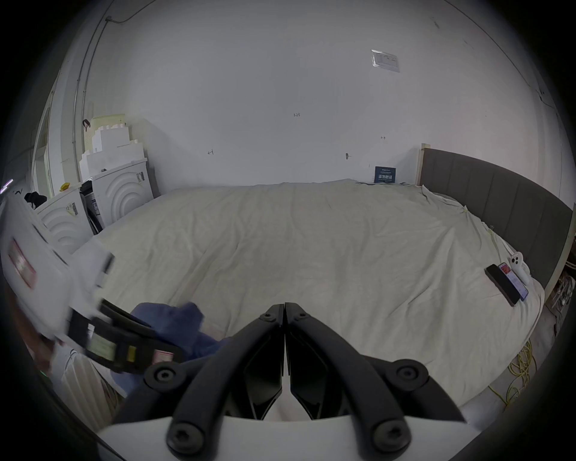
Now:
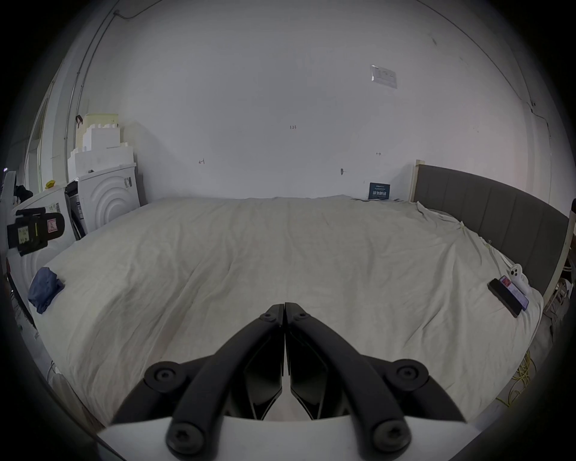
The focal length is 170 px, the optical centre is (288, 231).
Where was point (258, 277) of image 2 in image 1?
[261, 254]
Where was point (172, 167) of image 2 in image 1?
[183, 160]
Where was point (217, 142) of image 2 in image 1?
[224, 133]
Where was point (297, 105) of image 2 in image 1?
[300, 93]
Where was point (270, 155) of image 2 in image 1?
[276, 142]
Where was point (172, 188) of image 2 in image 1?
[183, 179]
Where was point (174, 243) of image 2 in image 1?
[188, 228]
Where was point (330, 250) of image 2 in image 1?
[328, 230]
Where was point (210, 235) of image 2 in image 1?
[220, 220]
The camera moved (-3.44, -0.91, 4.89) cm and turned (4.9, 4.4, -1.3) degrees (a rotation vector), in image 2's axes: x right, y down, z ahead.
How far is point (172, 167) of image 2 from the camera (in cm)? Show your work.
In image 1: (183, 160)
Lens distortion: too large to triangulate
Depth ≈ 105.5 cm
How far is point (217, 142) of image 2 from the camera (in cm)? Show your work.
In image 1: (224, 133)
Lens distortion: too large to triangulate
Depth ≈ 100.2 cm
